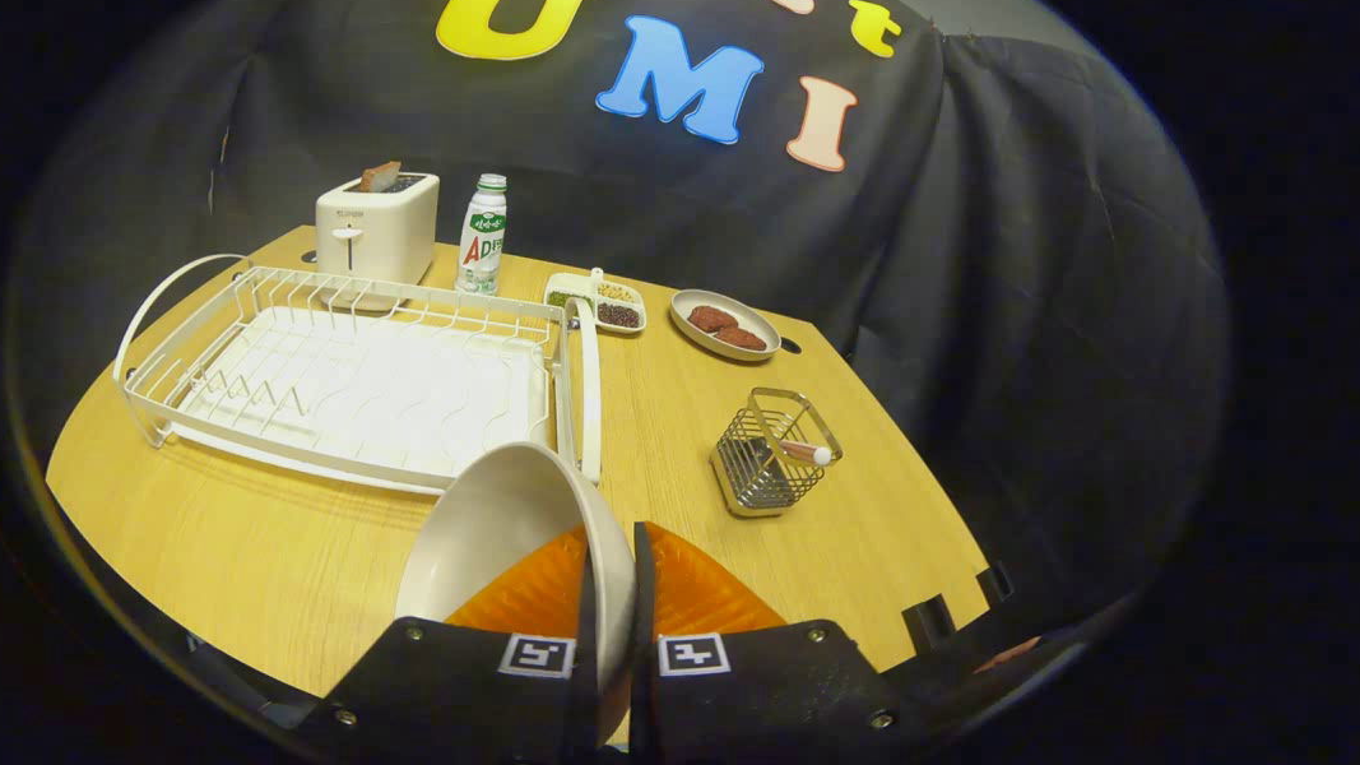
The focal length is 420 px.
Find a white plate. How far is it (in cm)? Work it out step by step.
Position in the image: (691, 298)
Edges: (670, 302), (778, 349)
Size in pixels = √((778 - 670)² + (349 - 302)²) = 118 px
Real size ≈ 21.2 cm
Distance from the camera = focal length × real size / size in pixels = 420 × 21.2 / 118 = 75.5 cm
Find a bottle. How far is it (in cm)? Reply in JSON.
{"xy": [487, 209], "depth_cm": 45.6}
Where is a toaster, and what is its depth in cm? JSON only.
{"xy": [374, 225], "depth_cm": 37.6}
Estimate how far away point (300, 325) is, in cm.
36.4
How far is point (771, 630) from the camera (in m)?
0.07
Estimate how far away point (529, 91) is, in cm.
65.1
